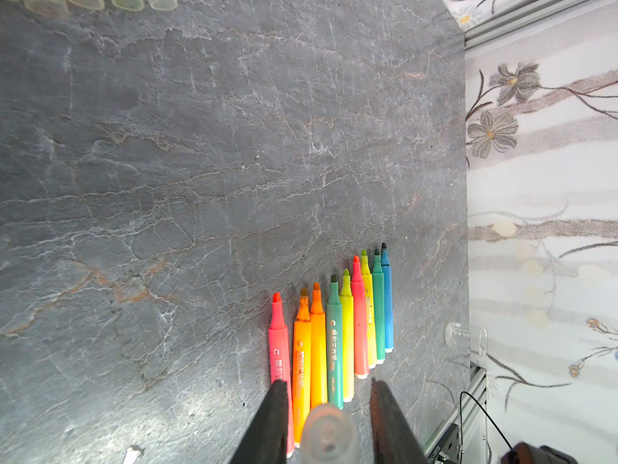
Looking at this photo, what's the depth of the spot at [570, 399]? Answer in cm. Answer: 54.9 centimetres
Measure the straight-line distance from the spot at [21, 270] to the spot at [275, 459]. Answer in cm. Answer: 14.4 centimetres
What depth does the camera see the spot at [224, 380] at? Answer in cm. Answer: 20.9 centimetres
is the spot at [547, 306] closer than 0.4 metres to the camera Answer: no
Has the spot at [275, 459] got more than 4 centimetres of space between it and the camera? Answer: yes
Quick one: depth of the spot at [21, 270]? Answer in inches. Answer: 5.6 inches
